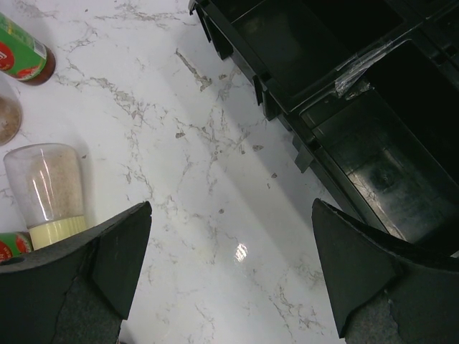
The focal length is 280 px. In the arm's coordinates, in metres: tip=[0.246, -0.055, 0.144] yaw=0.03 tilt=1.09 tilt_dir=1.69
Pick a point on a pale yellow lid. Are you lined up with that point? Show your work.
Pale yellow lid: at (45, 234)
Spot straight below the gripper: (256, 218)
Error right in the image: about -0.194 m
Error up in the image: about -0.015 m
Image right, in the arm's axes = (cos(yaw), sin(yaw)) = (cos(0.03), sin(0.03)) = (1.000, 0.030)
Image up, in the arm's axes = (-sin(yaw), cos(yaw)) = (-0.030, 1.000)
Move = error right * image right + error up * image up = -0.194 * (1.000, 0.030) + (-0.015) * (-0.030, 1.000) = (-0.194, -0.021) m
Goal = tip + move = (0.246, -0.055) + (-0.194, -0.021) = (0.052, -0.076) m
Length of the move = sqrt((-0.194)^2 + (-0.021)^2) = 0.195 m
Lined up (within 0.02 m)? 0.195 >= 0.02, so no
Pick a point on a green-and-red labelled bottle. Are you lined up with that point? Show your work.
Green-and-red labelled bottle: at (27, 60)
Spot straight below the gripper: (256, 218)
Error right in the image: about -0.244 m
Error up in the image: about 0.173 m
Image right, in the arm's axes = (cos(yaw), sin(yaw)) = (cos(0.03), sin(0.03)) = (1.000, 0.030)
Image up, in the arm's axes = (-sin(yaw), cos(yaw)) = (-0.030, 1.000)
Move = error right * image right + error up * image up = -0.244 * (1.000, 0.030) + 0.173 * (-0.030, 1.000) = (-0.249, 0.166) m
Goal = tip + move = (0.246, -0.055) + (-0.249, 0.166) = (-0.003, 0.111) m
Length of the move = sqrt((-0.249)^2 + 0.166^2) = 0.299 m
Lined up (within 0.02 m)? 0.299 >= 0.02, so no
